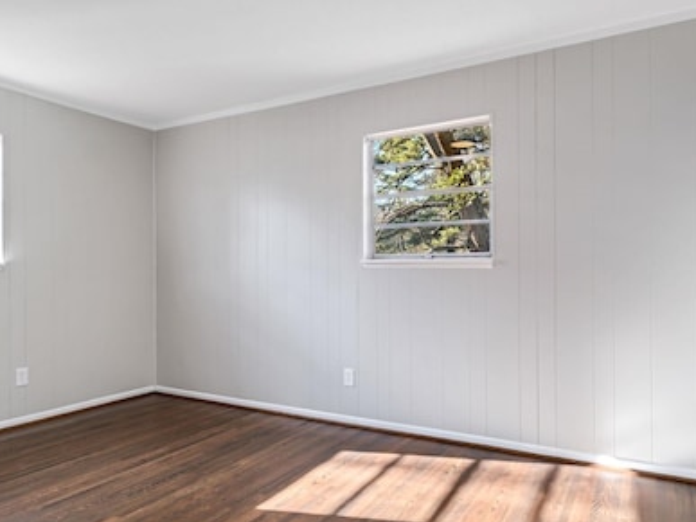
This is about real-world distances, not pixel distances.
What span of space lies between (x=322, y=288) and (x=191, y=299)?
4.84 feet

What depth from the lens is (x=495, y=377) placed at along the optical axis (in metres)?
3.40

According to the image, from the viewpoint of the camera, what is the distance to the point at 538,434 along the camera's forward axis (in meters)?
3.24

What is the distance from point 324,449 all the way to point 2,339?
2.59m

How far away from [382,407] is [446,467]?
856 mm

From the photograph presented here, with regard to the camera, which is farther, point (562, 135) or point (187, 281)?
point (187, 281)

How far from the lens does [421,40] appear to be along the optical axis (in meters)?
3.30

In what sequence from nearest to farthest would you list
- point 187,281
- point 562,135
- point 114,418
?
point 562,135 → point 114,418 → point 187,281

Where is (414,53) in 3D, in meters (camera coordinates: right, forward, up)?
(0.44, 3.49, 1.38)

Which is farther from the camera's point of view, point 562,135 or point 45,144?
point 45,144

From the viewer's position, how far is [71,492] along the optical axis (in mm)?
2715

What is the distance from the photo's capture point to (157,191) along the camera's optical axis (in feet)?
16.7

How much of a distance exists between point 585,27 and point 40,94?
3999mm

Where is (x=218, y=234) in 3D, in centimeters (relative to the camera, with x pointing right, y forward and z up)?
(-118, 472, 23)

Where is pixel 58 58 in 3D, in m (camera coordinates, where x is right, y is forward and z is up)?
(-1.95, 3.52, 1.36)

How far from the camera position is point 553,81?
10.7 feet

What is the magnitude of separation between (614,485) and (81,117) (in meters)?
4.82

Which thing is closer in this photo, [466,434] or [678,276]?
[678,276]

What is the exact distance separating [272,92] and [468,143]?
1.66 m

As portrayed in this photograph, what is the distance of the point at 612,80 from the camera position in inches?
122

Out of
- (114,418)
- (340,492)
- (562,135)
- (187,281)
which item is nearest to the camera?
(340,492)

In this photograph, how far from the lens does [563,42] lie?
323cm

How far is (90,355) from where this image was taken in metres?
4.50
